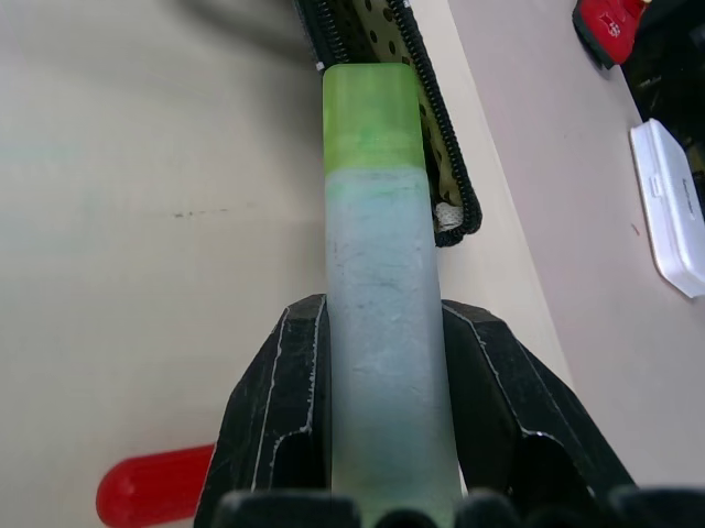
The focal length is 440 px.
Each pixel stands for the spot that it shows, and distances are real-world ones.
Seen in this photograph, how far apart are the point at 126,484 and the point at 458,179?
0.12 m

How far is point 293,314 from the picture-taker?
85mm

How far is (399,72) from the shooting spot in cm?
10.5

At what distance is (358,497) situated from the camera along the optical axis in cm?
7.7

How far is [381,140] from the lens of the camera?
9.9cm

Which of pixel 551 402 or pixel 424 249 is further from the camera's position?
pixel 424 249

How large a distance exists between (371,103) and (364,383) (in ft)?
0.21

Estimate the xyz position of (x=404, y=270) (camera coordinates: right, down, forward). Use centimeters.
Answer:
(1.2, 0.1, 8.8)

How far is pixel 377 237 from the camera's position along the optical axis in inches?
3.60

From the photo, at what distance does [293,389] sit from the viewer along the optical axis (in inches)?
2.50

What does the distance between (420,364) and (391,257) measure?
0.072 feet

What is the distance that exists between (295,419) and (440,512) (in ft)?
0.12

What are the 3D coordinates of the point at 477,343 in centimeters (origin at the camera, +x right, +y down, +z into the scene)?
(2.2, 1.4, 7.4)

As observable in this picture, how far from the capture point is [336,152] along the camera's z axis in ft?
0.33

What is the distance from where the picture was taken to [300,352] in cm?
7.1

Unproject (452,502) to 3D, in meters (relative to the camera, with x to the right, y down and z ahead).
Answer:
(0.019, 0.043, 0.077)

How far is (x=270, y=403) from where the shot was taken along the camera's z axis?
6.2 cm

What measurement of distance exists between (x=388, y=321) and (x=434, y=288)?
0.50 inches

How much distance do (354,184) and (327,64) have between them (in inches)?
1.66

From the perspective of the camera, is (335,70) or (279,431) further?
(335,70)
